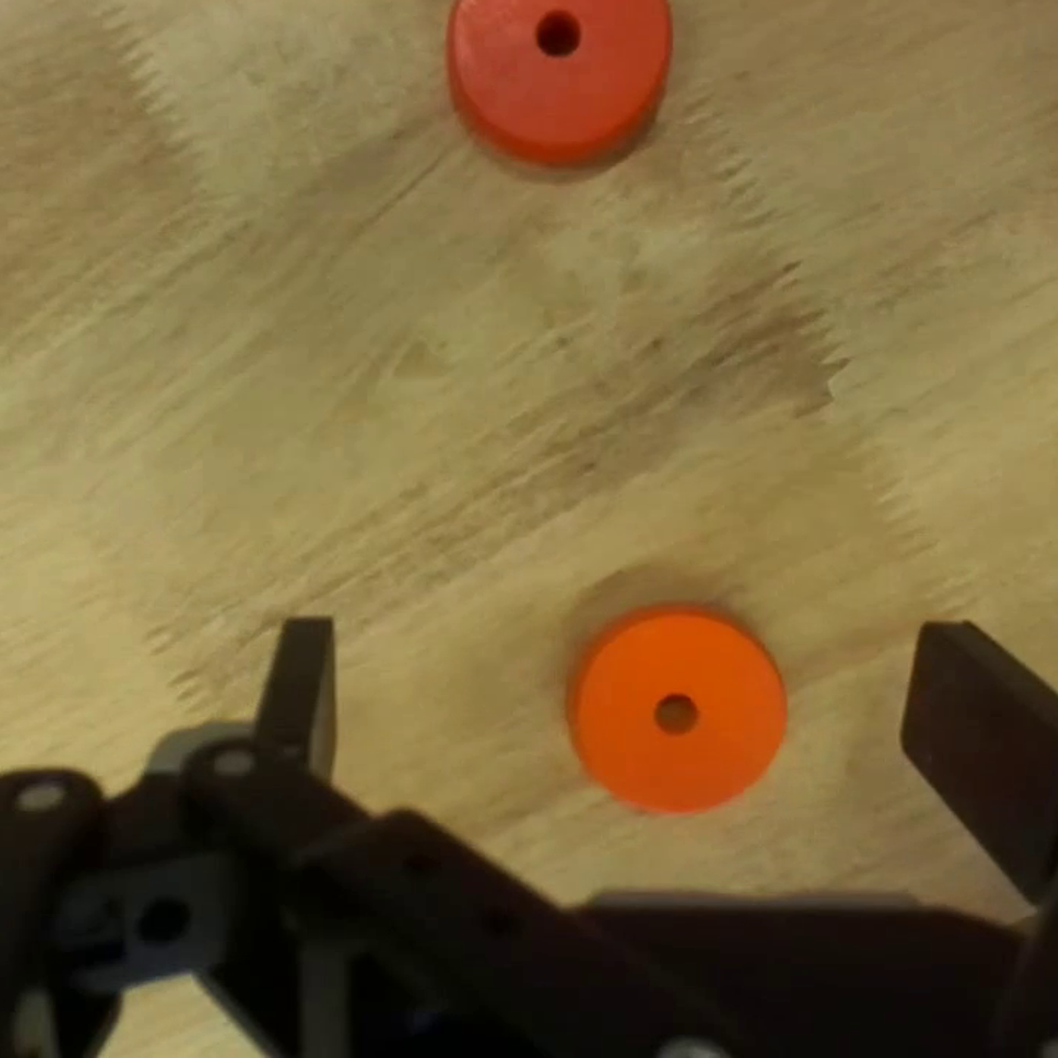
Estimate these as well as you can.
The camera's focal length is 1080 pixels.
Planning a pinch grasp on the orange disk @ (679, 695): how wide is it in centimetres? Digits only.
3.5

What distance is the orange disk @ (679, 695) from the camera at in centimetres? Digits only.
18.2

